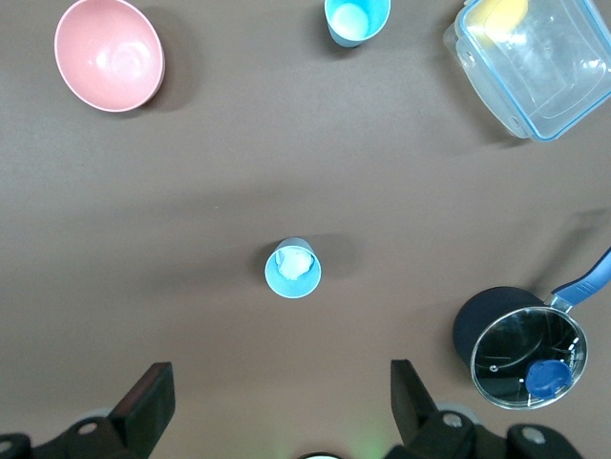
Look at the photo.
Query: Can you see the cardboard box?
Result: nope
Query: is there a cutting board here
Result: nope
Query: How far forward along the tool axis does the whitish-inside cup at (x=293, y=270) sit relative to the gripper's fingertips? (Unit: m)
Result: approx. 0.400 meters
